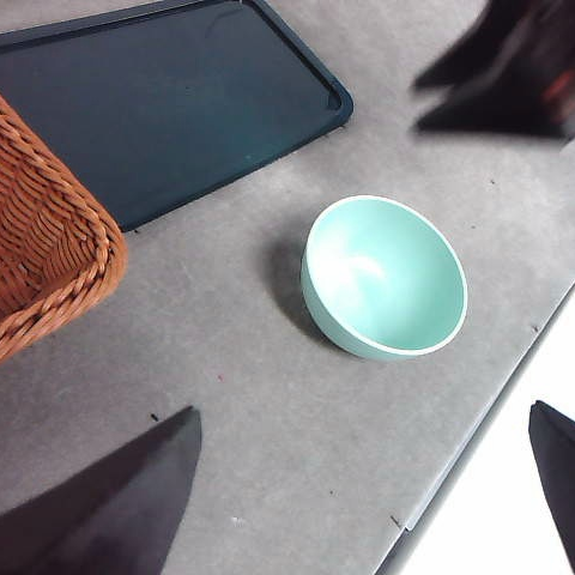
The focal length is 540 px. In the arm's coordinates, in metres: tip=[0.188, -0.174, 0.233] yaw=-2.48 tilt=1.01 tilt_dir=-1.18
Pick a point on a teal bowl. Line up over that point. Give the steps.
Teal bowl: pixel (383, 276)
Going straight down, the gripper lands at: (214, 558)
Gap right in the picture ~ 0.098 m
Gap up in the picture ~ 0.202 m
Picture right, in the arm's axes = (cos(yaw), sin(yaw)) = (cos(-2.48), sin(-2.48)) = (-0.789, -0.614)
Picture up, in the arm's axes = (-sin(yaw), cos(yaw)) = (0.614, -0.789)
Move = gap right * picture right + gap up * picture up = 0.098 * (-0.789, -0.614) + 0.202 * (0.614, -0.789) = (0.047, -0.220) m
Target = tip + move = (0.188, -0.174) + (0.047, -0.220) = (0.235, -0.394) m
Distance to move = sqrt(0.047**2 + (-0.220)**2) = 0.225 m
Already lined up (within 0.02 m)? 0.225 >= 0.02, so no
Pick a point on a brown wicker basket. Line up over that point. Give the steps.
Brown wicker basket: pixel (50, 256)
Going straight down, the gripper lands at: (214, 558)
Gap right in the picture ~ -0.114 m
Gap up in the picture ~ 0.135 m
Picture right, in the arm's axes = (cos(yaw), sin(yaw)) = (cos(-2.48), sin(-2.48)) = (-0.789, -0.614)
Picture up, in the arm's axes = (-sin(yaw), cos(yaw)) = (0.614, -0.789)
Move = gap right * picture right + gap up * picture up = -0.114 * (-0.789, -0.614) + 0.135 * (0.614, -0.789) = (0.173, -0.037) m
Target = tip + move = (0.188, -0.174) + (0.173, -0.037) = (0.361, -0.211) m
Distance to move = sqrt(0.173**2 + (-0.037)**2) = 0.177 m
Already lined up (within 0.02 m)? 0.177 >= 0.02, so no
